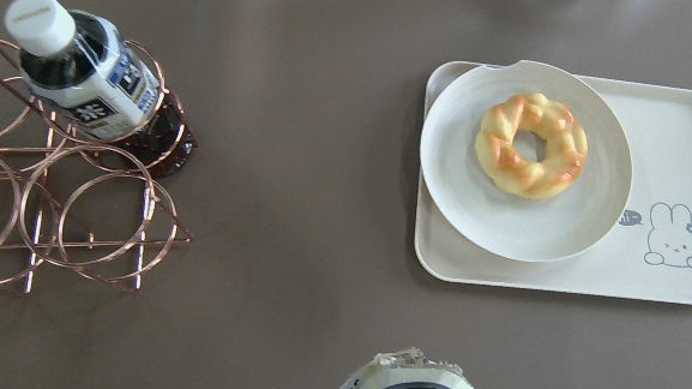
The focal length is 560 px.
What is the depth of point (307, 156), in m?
0.52
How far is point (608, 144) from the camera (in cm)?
53.5
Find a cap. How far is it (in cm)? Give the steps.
Pixel: (41, 25)
Endpoints: (19, 44), (59, 4)
Size in pixels = sqrt((59 - 19)**2 + (44 - 4)**2) = 57 px
Real size ~ 3.0 cm
Distance from the camera = focal length * real size / size in pixels = 560 * 3.0 / 57 = 29.5 cm
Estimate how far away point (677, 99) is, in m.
0.57
